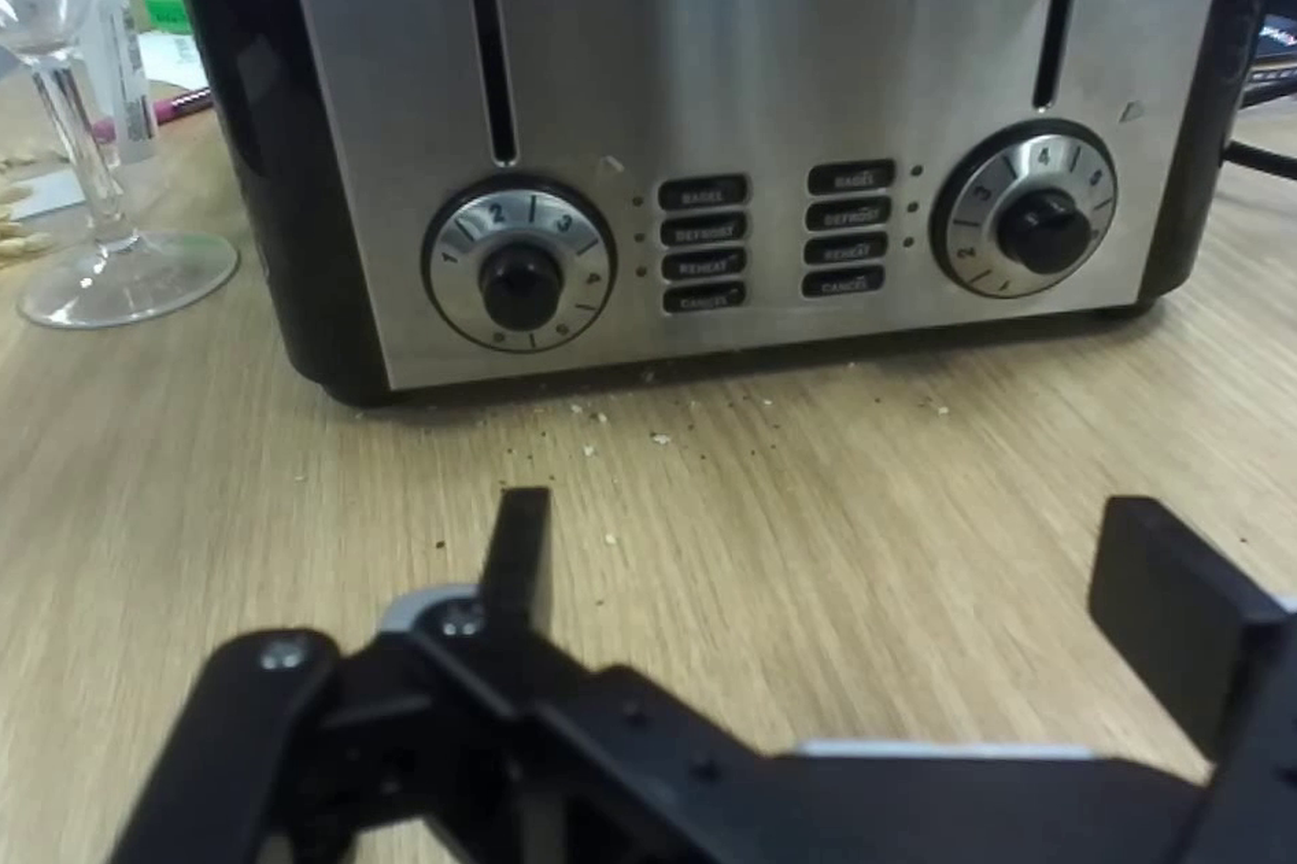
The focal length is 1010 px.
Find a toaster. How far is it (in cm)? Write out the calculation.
Position in the image: (635, 132)
Endpoints: (232, 154), (1220, 154)
Apparent span = 1220 - 232 = 988 px
Physical span ≈ 26.9 cm
Depth = focal length · physical span / apparent span = 1010 · 26.9 / 988 = 27.5 cm
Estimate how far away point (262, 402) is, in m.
0.315
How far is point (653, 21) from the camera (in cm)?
23.9
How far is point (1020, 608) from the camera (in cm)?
22.8
